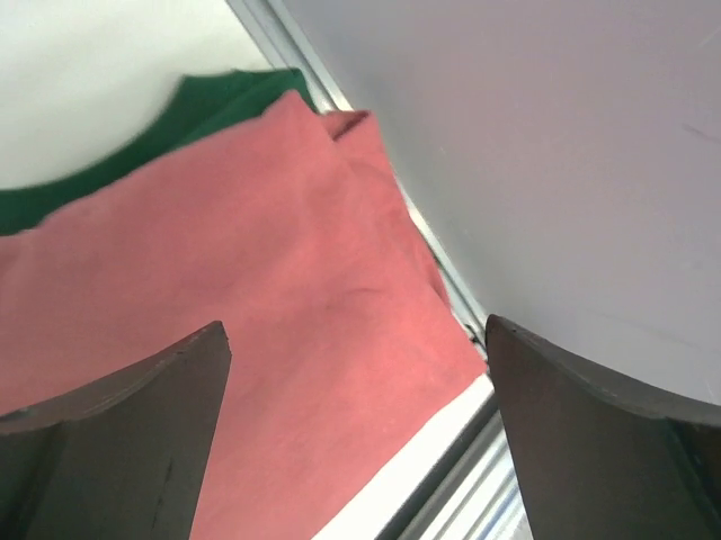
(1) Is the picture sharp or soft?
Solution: The picture is a little soft, with blurry edges and little fine detail.
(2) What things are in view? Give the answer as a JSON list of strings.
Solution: ["red cloth", "green cloth", "white surface", "grey panel", "metal rails", "two dark gripper fingers"]
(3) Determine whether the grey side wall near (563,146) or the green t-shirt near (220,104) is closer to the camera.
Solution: the grey side wall
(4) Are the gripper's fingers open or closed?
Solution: Open, with a gap between them
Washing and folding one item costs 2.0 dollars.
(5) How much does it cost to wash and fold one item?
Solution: It costs 2.0 dollars to wash and fold one item.
